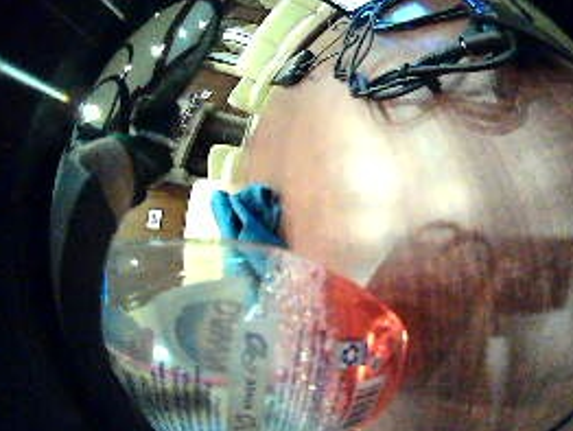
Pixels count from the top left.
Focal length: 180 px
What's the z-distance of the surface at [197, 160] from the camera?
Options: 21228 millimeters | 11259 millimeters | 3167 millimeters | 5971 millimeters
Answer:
3167 millimeters
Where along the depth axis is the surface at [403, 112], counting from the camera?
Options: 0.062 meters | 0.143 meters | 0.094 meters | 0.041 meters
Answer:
0.094 meters
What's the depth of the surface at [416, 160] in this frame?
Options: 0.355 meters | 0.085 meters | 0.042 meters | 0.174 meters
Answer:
0.085 meters
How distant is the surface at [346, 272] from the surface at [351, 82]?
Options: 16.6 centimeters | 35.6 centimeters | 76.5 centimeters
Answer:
16.6 centimeters
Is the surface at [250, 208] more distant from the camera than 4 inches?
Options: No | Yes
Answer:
Yes
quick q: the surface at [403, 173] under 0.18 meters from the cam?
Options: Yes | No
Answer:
Yes
